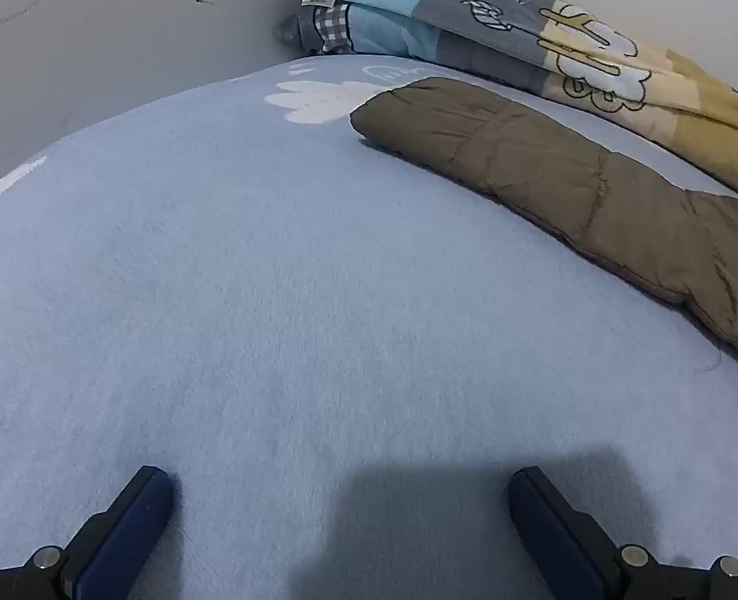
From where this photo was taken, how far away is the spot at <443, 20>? About 37.0 centimeters.
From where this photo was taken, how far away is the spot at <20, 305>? About 13.0 centimeters.
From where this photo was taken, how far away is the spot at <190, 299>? About 13.4 centimeters.
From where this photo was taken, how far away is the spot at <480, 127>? About 20.5 centimeters.
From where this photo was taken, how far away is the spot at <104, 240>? About 16.2 centimeters.
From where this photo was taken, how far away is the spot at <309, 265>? About 14.8 centimeters.
